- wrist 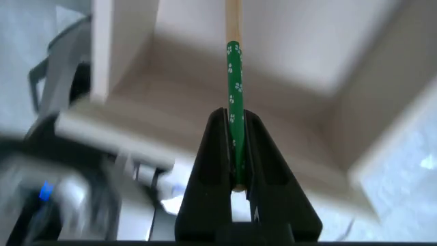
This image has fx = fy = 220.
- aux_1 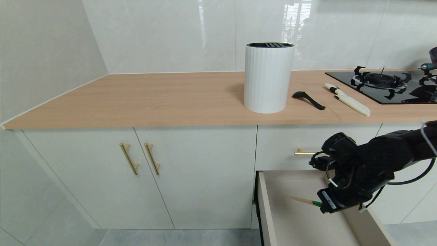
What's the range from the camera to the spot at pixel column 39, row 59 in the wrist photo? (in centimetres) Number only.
81.2
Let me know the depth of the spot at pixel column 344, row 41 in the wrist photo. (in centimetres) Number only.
35.1
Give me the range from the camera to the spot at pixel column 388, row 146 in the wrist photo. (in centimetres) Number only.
25.6
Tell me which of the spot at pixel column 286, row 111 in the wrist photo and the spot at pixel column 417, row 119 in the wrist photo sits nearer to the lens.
spot at pixel column 417, row 119 in the wrist photo
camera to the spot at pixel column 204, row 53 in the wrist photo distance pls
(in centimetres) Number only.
36.8
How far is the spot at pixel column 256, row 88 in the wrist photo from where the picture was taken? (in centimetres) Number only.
39.2
